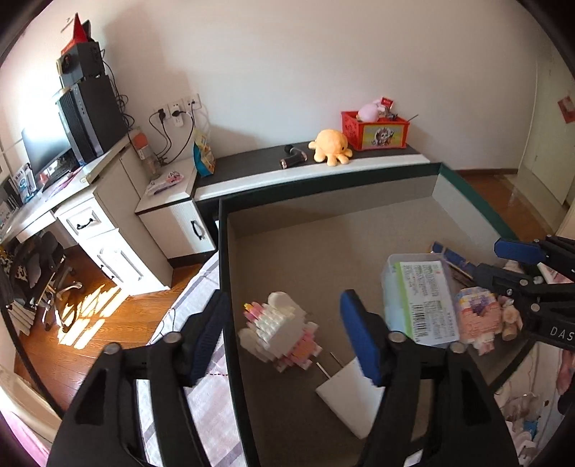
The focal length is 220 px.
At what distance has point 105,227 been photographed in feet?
2.255

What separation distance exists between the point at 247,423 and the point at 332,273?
0.146 metres

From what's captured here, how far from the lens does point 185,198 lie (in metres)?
0.858

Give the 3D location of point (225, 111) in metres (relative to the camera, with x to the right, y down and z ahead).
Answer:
(-0.292, -0.642, 0.981)

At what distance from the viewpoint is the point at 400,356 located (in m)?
0.062

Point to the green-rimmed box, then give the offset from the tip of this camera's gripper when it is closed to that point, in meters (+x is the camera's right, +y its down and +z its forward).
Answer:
(463,187), offset (0.220, -0.094, 0.066)

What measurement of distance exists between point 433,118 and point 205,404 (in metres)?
1.787

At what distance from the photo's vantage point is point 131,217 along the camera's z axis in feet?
2.686

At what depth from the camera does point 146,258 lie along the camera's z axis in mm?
902

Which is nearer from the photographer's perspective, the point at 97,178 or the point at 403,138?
the point at 97,178

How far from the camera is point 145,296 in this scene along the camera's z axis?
3.388 ft

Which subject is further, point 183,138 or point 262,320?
point 183,138

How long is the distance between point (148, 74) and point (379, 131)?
1217 millimetres

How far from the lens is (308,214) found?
0.785 feet

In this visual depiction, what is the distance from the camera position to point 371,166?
0.924 m

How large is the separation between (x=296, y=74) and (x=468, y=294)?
115.8 centimetres

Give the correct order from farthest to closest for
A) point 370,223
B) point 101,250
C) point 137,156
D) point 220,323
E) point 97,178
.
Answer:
point 137,156, point 101,250, point 97,178, point 370,223, point 220,323

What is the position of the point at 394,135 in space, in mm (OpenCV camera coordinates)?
(595, -536, 987)
